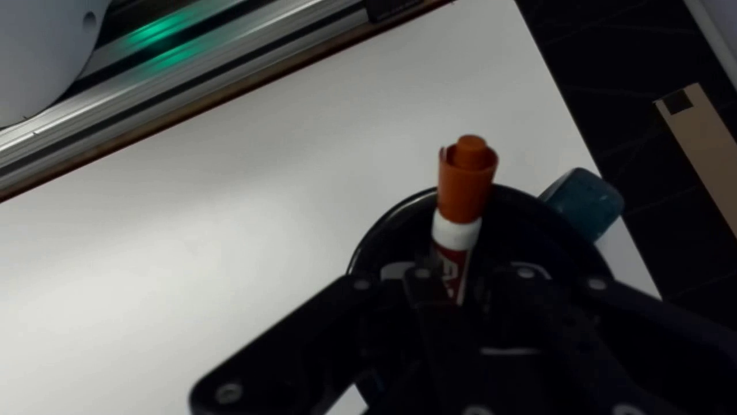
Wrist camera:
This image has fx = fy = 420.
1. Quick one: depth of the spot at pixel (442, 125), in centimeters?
Roughly 26.1 cm from the viewpoint.
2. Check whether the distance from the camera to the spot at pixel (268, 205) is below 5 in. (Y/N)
N
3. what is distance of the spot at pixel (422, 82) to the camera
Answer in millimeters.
The camera is 266 mm from the spot at pixel (422, 82).
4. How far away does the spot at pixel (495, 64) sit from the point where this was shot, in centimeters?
It's about 26.1 cm away.
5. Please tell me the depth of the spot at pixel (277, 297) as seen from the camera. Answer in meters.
Its depth is about 0.265 m.
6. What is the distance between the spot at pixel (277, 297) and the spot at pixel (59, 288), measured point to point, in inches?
Just about 6.2 in.
